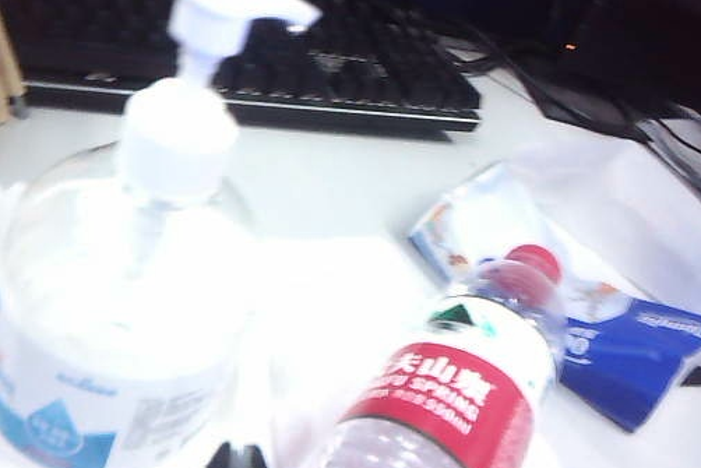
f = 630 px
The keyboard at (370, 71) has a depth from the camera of 482 millimeters.
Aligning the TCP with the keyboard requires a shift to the right.
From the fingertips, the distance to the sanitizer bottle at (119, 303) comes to 90 millimeters.
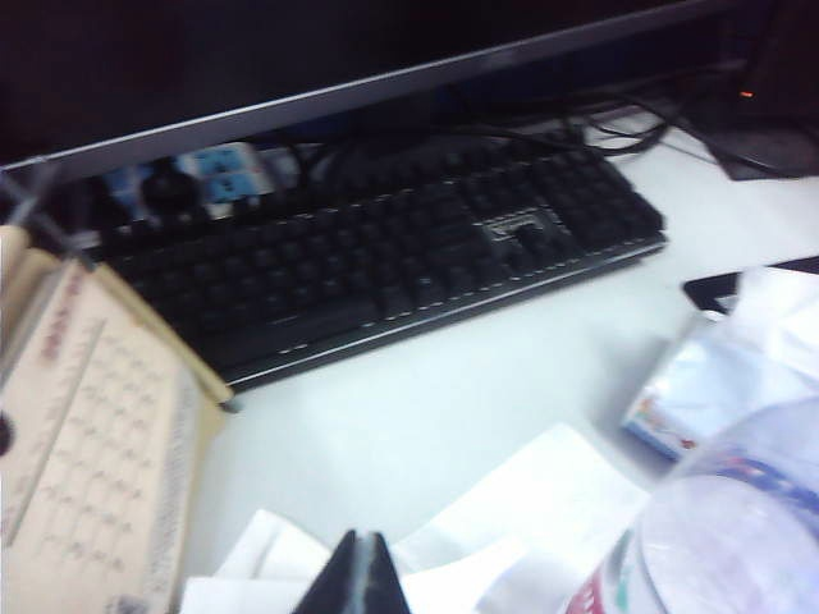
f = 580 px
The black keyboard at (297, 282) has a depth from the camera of 375 millimeters.
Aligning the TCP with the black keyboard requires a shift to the left.
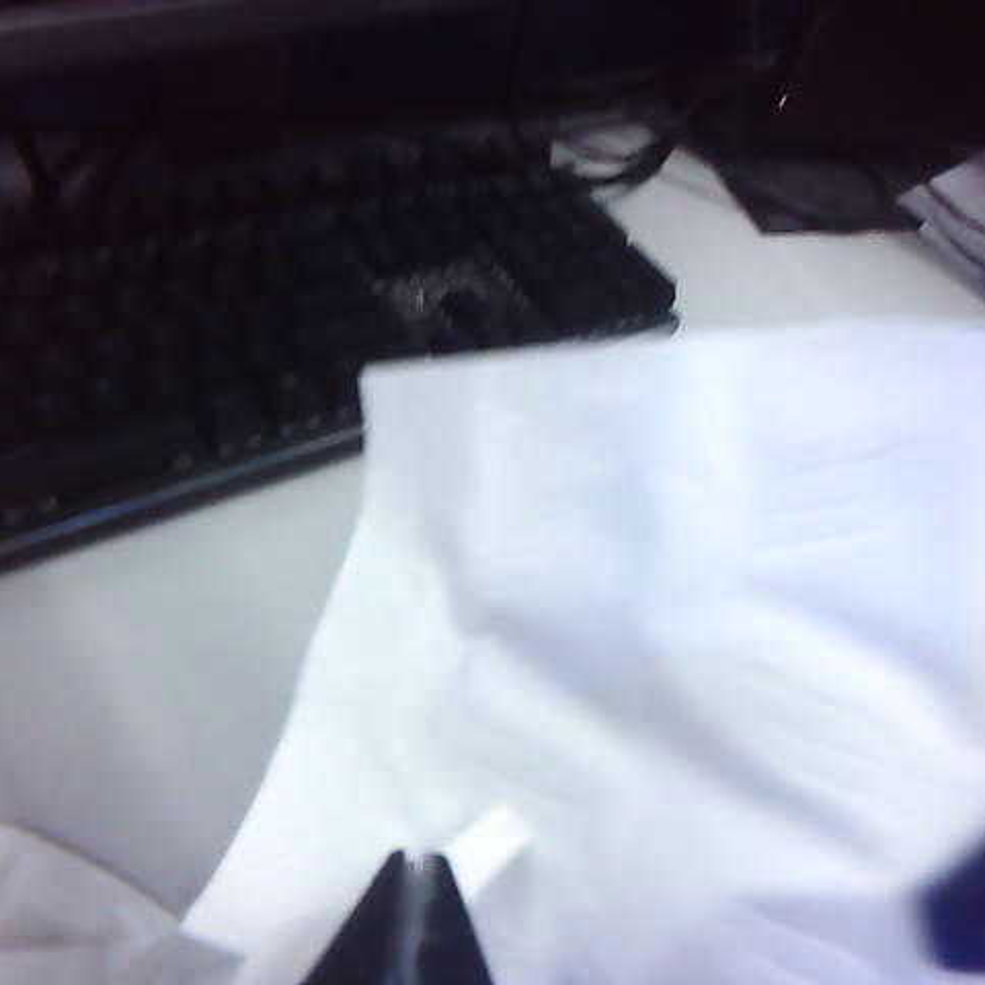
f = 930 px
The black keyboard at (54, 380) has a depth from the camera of 317 millimeters.
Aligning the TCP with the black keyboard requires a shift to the left.
